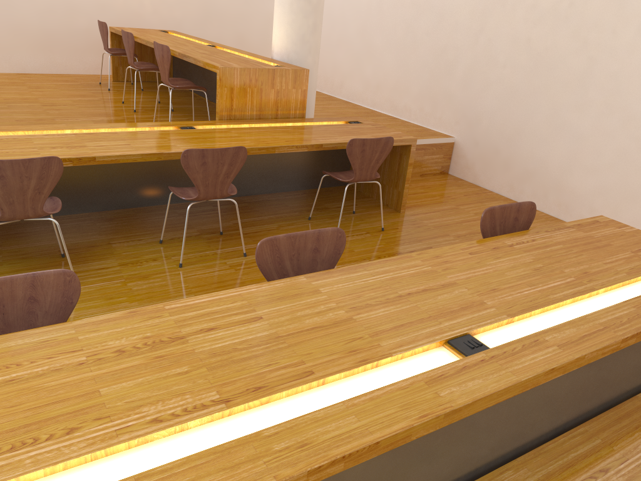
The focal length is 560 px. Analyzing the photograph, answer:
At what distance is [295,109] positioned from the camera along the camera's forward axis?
175 inches

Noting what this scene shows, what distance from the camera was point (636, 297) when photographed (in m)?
2.03

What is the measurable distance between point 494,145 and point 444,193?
26.7 inches

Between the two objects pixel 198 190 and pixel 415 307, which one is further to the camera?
pixel 198 190

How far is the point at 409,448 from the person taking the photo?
52.7 inches

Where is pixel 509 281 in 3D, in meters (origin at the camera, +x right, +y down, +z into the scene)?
(0.70, 0.15, 2.05)

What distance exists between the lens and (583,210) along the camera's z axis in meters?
4.50

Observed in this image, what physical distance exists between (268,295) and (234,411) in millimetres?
540

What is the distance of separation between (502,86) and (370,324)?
3.98m

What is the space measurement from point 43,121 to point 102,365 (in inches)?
149

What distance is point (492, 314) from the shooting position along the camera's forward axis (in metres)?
1.81

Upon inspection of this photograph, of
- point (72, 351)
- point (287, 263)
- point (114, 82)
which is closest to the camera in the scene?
point (72, 351)

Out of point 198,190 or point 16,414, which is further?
point 198,190

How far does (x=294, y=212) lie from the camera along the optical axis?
4220mm

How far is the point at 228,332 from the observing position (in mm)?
1565

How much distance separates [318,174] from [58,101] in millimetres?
2619

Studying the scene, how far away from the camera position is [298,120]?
4387 mm

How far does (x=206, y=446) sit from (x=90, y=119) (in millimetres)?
4196

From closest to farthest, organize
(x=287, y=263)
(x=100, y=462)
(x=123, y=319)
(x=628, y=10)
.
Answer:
(x=100, y=462) < (x=123, y=319) < (x=287, y=263) < (x=628, y=10)

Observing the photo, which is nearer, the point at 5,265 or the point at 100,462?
the point at 100,462

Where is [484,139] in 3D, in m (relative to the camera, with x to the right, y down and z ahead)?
(1.55, -0.95, 5.25)

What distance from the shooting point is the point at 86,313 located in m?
2.68

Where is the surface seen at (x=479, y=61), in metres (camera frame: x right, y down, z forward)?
(1.48, -1.67, 5.16)
